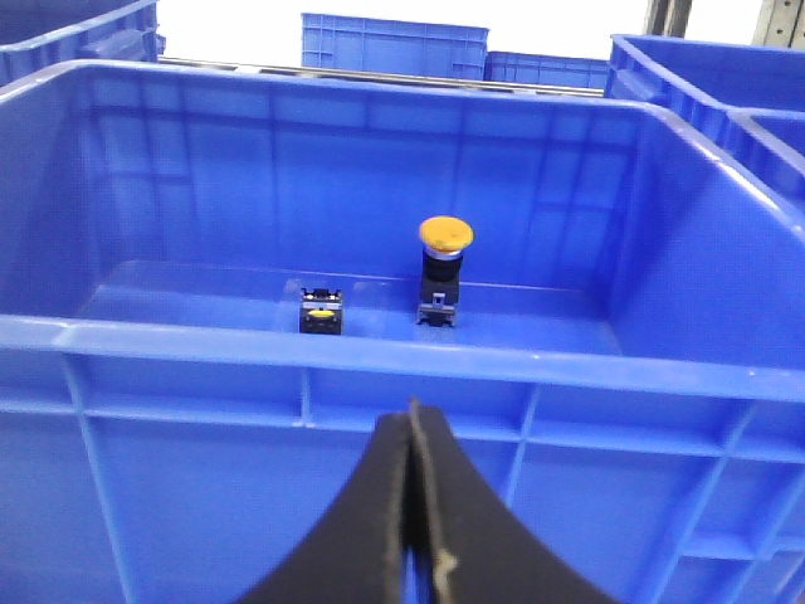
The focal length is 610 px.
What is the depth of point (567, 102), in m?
0.427
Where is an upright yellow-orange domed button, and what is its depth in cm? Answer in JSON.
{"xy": [445, 234], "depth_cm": 42.0}
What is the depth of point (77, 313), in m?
0.440
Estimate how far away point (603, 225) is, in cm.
47.2
